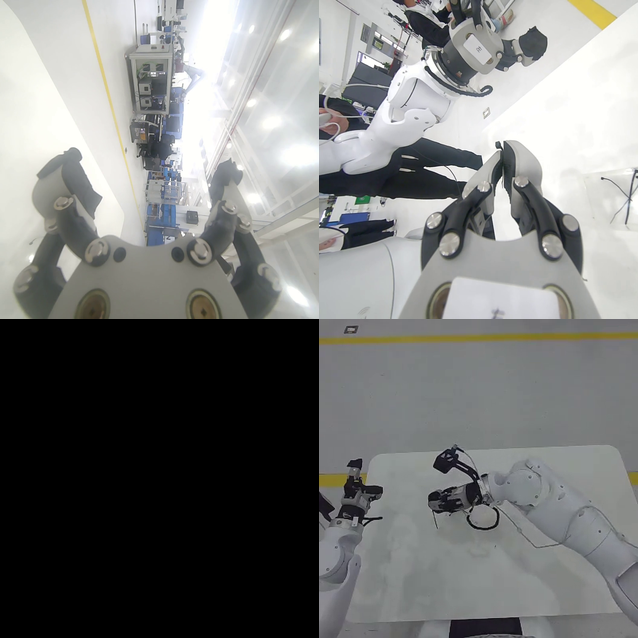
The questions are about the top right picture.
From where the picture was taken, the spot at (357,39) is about 443.9 centimeters away.
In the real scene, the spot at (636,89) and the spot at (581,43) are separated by 118.3 centimeters, point to point.
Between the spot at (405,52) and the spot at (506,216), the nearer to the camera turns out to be the spot at (506,216).
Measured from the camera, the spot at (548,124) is 33.1 centimeters away.
